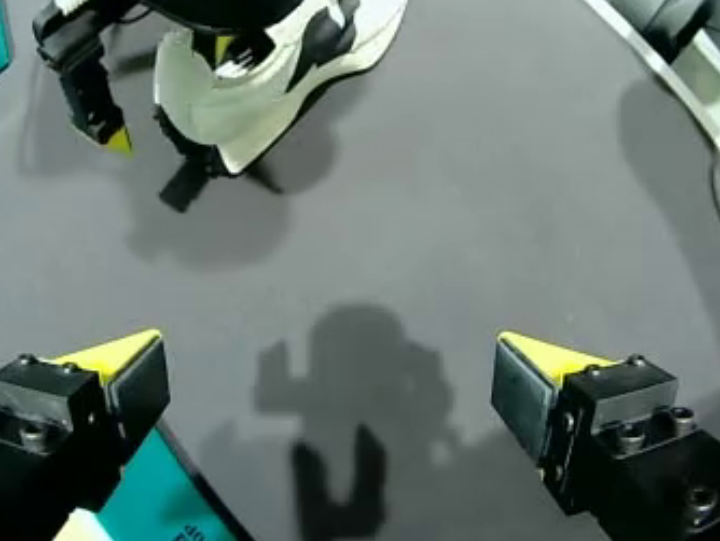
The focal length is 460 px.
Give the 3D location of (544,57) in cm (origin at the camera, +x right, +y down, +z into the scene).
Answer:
(19.4, -21.3, 40.7)

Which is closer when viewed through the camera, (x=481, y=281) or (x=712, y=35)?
(x=481, y=281)

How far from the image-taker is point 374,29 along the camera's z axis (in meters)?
0.349

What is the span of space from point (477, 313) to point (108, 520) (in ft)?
0.930

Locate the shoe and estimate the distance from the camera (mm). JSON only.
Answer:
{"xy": [313, 29], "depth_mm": 299}

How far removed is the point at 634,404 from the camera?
0.070 m

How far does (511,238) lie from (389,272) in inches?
4.17

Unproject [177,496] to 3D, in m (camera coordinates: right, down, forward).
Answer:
(-0.116, 0.156, 0.259)

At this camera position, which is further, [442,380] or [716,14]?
[716,14]

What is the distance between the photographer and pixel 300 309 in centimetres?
33.4

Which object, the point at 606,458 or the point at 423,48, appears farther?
the point at 423,48

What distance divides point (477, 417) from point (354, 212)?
0.185 metres

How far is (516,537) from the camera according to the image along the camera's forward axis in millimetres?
306

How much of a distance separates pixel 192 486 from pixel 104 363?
25.4 cm

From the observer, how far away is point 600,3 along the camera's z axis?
0.441 meters

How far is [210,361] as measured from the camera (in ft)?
1.050

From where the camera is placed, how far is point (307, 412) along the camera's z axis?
31.8cm

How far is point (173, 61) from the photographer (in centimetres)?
24.8
